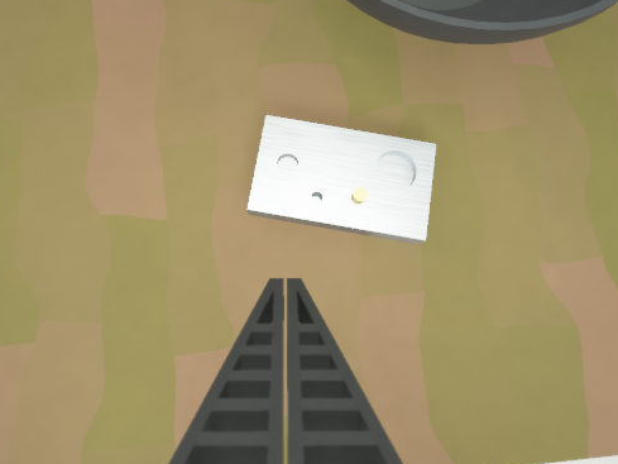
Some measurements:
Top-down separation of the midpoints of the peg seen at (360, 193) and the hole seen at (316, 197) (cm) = 2.6
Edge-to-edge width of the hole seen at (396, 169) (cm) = 2.7
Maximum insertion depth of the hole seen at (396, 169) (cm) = 0.8
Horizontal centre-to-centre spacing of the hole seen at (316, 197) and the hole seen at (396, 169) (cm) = 5.4
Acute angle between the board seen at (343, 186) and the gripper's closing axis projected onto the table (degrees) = 10
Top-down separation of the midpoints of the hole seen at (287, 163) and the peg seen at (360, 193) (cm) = 5.0
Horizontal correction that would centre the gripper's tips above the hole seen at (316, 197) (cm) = 6.8
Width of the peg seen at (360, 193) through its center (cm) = 0.9
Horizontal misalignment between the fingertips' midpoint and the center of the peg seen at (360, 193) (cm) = 8.0
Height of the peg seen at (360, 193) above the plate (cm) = 0.9
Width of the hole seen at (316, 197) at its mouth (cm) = 0.7
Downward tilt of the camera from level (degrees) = 79
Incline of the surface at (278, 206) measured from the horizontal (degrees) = 1
